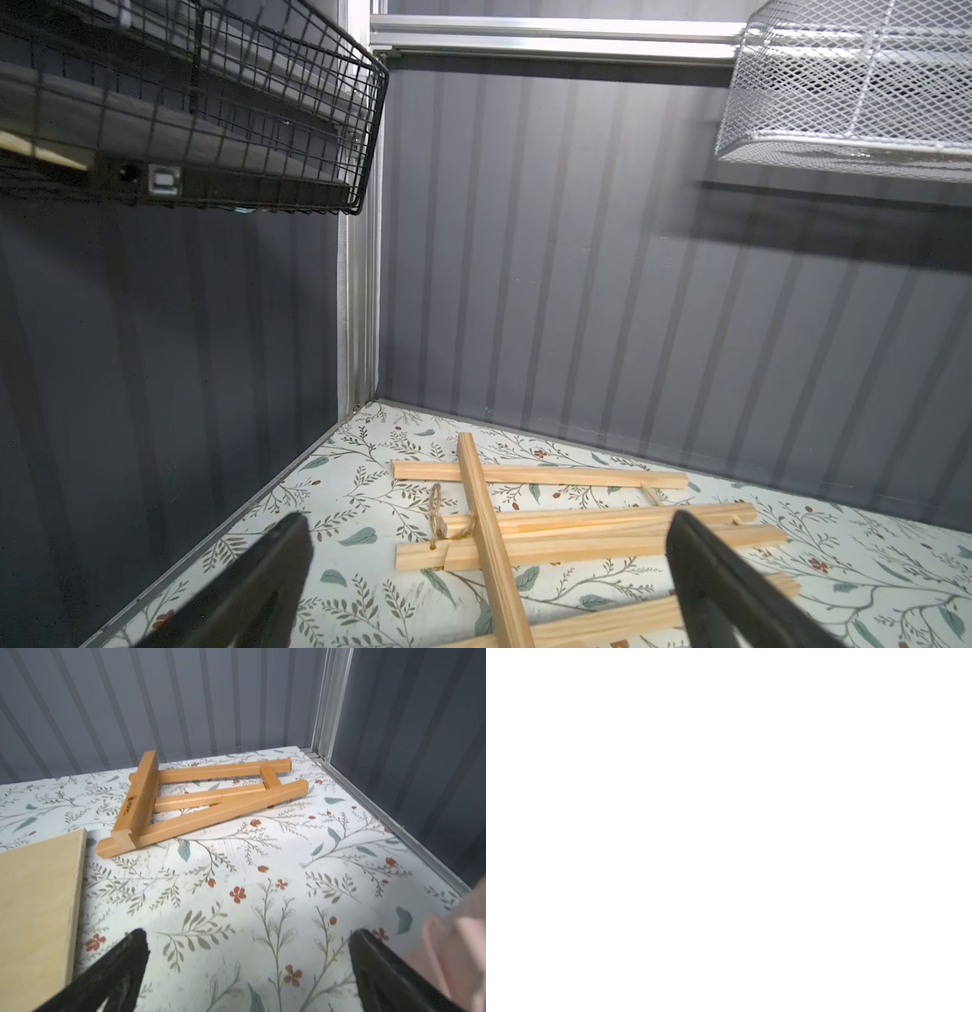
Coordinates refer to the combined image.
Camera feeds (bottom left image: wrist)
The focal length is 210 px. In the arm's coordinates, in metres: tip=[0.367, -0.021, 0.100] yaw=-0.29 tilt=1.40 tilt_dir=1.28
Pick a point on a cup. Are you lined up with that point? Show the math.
Cup: at (467, 949)
Spot straight below the gripper: (254, 1004)
Gap right in the image ≈ 0.089 m
Gap up in the image ≈ -0.006 m (as if seen from straight overhead; perspective puts the point's pixel above the landing spot)
Image right, in the arm's axes = (cos(yaw), sin(yaw)) = (cos(-0.29), sin(-0.29)) = (0.958, -0.286)
Image up, in the arm's axes = (-sin(yaw), cos(yaw)) = (0.286, 0.958)
Move = gap right × image right + gap up × image up = 0.089 × (0.958, -0.286) + (-0.006) × (0.286, 0.958) = (0.084, -0.031) m
New position = tip + move = (0.367, -0.021) + (0.084, -0.031) = (0.451, -0.052) m
Length of the move = √(0.084² + (-0.031)²) = 0.090 m
Lined up (within 0.02 m)? 0.090 ≥ 0.02, so no
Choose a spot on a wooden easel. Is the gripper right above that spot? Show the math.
Wooden easel: at (201, 800)
Spot straight below the gripper: (254, 1004)
Gap right in the image ≈ -0.079 m
Gap up in the image ≈ 0.225 m
Image right, in the arm's axes = (cos(yaw), sin(yaw)) = (cos(-0.29), sin(-0.29)) = (0.958, -0.286)
Image up, in the arm's axes = (-sin(yaw), cos(yaw)) = (0.286, 0.958)
Move = gap right × image right + gap up × image up = -0.079 × (0.958, -0.286) + 0.225 × (0.286, 0.958) = (-0.011, 0.238) m
New position = tip + move = (0.367, -0.021) + (-0.011, 0.238) = (0.356, 0.217) m
Length of the move = √((-0.011)² + 0.238²) = 0.238 m
Lined up (within 0.02 m)? 0.238 ≥ 0.02, so no
